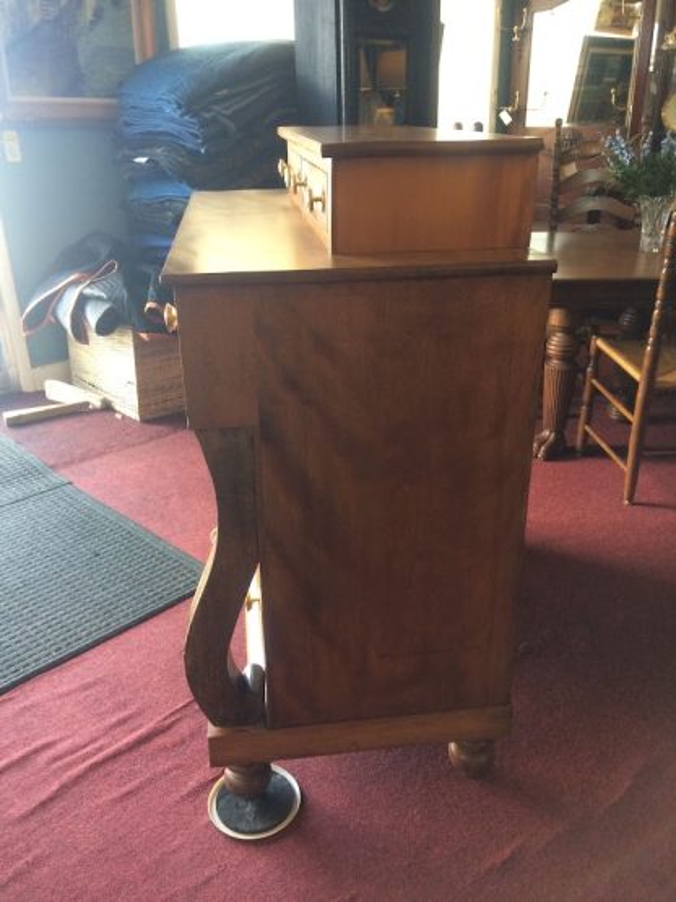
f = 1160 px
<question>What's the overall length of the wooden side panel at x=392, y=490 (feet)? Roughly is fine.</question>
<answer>2 feet</answer>
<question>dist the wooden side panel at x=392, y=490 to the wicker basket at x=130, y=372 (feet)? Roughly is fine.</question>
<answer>7 feet</answer>
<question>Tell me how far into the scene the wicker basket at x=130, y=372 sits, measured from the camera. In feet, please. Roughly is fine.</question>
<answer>12 feet</answer>
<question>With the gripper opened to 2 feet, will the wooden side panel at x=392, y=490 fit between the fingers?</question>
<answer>yes</answer>
